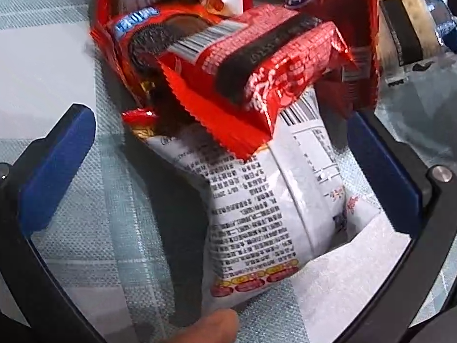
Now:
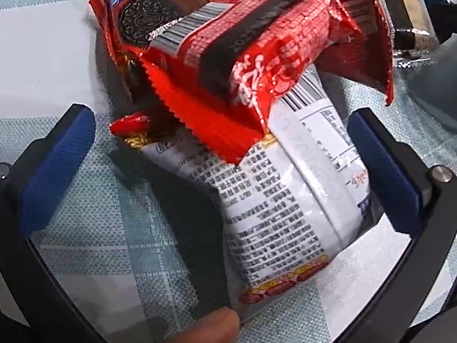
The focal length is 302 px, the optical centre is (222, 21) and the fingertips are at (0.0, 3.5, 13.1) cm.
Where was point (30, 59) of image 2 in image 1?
[22, 79]
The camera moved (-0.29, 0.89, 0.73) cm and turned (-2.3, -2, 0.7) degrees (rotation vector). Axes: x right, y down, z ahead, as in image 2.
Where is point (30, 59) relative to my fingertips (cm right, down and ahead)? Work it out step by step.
Same point in image 1: (22, 79)
Lens distortion: too large to triangulate
Depth by eye: about 13.8 cm
Right of the camera: about -10.3 cm
Down from the camera: about 2.0 cm
From the fingertips = (right, down, depth) - fingertips = (-10.3, 2.0, 13.8) - (0.0, 3.5, 13.1) = (-10.3, -1.5, 0.7) cm
Between the fingers? no
